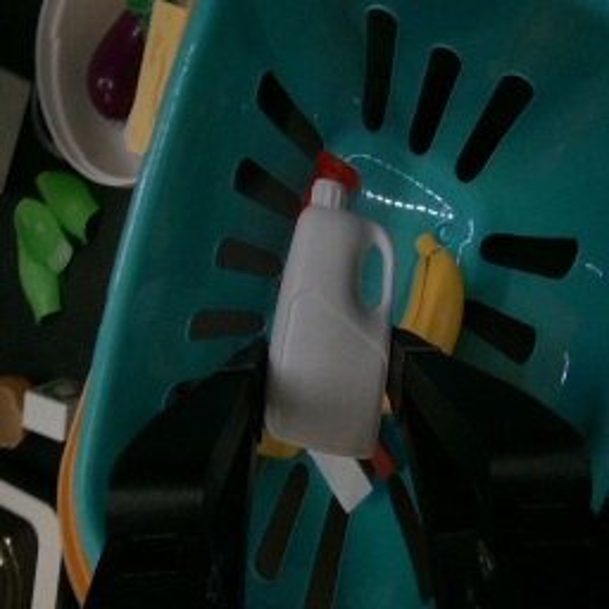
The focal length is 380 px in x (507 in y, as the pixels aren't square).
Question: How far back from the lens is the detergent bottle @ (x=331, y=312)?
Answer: 12.3cm

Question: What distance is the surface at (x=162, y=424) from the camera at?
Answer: 8.5cm

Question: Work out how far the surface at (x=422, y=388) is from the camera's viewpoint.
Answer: 10.2cm

